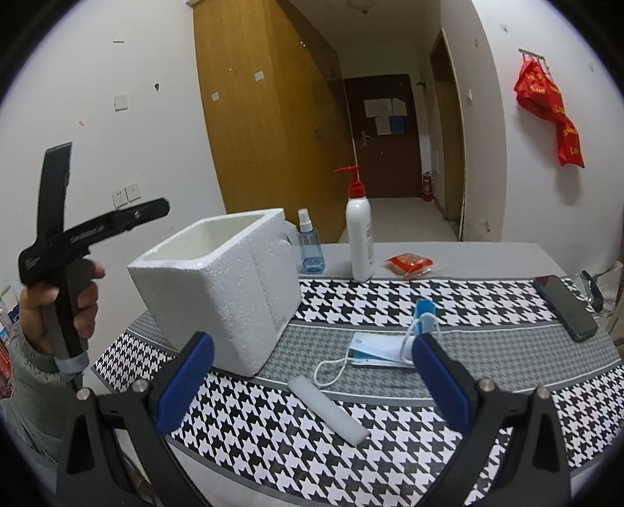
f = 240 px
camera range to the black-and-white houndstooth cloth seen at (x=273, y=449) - 7.3 inches.
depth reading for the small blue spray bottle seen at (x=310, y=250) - 18.3 inches.
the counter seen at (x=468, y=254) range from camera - 17.2 inches.
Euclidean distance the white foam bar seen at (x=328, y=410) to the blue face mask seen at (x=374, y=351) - 3.6 inches.
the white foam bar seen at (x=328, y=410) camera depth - 8.4 inches.
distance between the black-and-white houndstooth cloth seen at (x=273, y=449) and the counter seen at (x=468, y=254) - 19.6 inches.
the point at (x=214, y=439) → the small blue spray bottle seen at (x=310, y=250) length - 14.3 inches.
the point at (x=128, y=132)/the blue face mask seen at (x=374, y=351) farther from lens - The point at (x=128, y=132).
